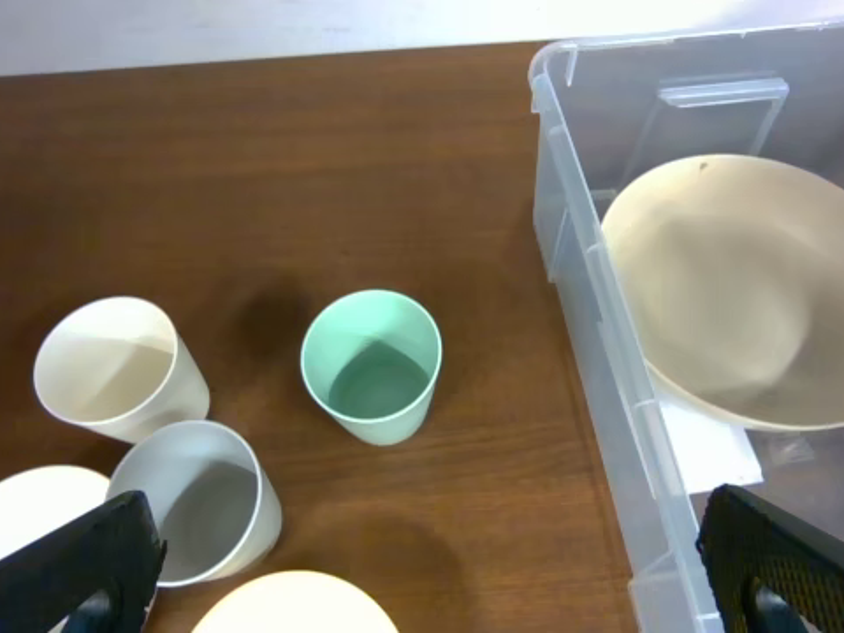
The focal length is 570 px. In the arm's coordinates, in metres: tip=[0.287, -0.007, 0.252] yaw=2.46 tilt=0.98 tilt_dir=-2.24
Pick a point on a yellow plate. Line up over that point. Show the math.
Yellow plate: pixel (294, 605)
Spot straight below the gripper: (441, 610)
Error right in the picture ≈ -0.079 m
Error up in the picture ≈ 0.000 m
Picture right, in the arm's axes = (cos(yaw), sin(yaw)) = (cos(2.46), sin(2.46)) = (-0.777, 0.630)
Picture up, in the arm's axes = (-sin(yaw), cos(yaw)) = (-0.630, -0.777)
Move = error right · picture right + error up · picture up = -0.079 · (-0.777, 0.630) + 0.000 · (-0.630, -0.777) = (0.061, -0.050) m
New position = tip + move = (0.287, -0.007) + (0.061, -0.050) = (0.348, -0.057) m
Length of the move = √(0.061² + (-0.050)²) = 0.079 m
Lined up before the move (within 0.02 m)? 0.079 ≥ 0.02, so no
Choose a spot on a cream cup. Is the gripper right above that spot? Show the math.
Cream cup: pixel (118, 366)
Spot straight below the gripper: (441, 610)
Error right in the picture ≈ -0.206 m
Error up in the picture ≈ 0.134 m
Picture right, in the arm's axes = (cos(yaw), sin(yaw)) = (cos(2.46), sin(2.46)) = (-0.777, 0.630)
Picture up, in the arm's axes = (-sin(yaw), cos(yaw)) = (-0.630, -0.777)
Move = error right · picture right + error up · picture up = -0.206 · (-0.777, 0.630) + 0.134 · (-0.630, -0.777) = (0.076, -0.234) m
New position = tip + move = (0.287, -0.007) + (0.076, -0.234) = (0.363, -0.241) m
Length of the move = √(0.076² + (-0.234)²) = 0.246 m
Lined up (within 0.02 m)? 0.246 ≥ 0.02, so no
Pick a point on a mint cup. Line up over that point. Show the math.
Mint cup: pixel (373, 366)
Spot straight below the gripper: (441, 610)
Error right in the picture ≈ -0.046 m
Error up in the picture ≈ 0.146 m
Picture right, in the arm's axes = (cos(yaw), sin(yaw)) = (cos(2.46), sin(2.46)) = (-0.777, 0.630)
Picture up, in the arm's axes = (-sin(yaw), cos(yaw)) = (-0.630, -0.777)
Move = error right · picture right + error up · picture up = -0.046 · (-0.777, 0.630) + 0.146 · (-0.630, -0.777) = (-0.056, -0.142) m
New position = tip + move = (0.287, -0.007) + (-0.056, -0.142) = (0.231, -0.149) m
Length of the move = √((-0.056)² + (-0.142)²) = 0.153 m
Lined up before the move (within 0.02 m)? 0.153 ≥ 0.02, so no
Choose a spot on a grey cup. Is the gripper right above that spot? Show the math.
Grey cup: pixel (197, 502)
Spot straight below the gripper: (441, 610)
Error right in the picture ≈ -0.148 m
Error up in the picture ≈ 0.057 m
Picture right, in the arm's axes = (cos(yaw), sin(yaw)) = (cos(2.46), sin(2.46)) = (-0.777, 0.630)
Picture up, in the arm's axes = (-sin(yaw), cos(yaw)) = (-0.630, -0.777)
Move = error right · picture right + error up · picture up = -0.148 · (-0.777, 0.630) + 0.057 · (-0.630, -0.777) = (0.079, -0.138) m
New position = tip + move = (0.287, -0.007) + (0.079, -0.138) = (0.366, -0.145) m
Length of the move = √(0.079² + (-0.138)²) = 0.159 m
Lined up (within 0.02 m)? 0.159 ≥ 0.02, so no
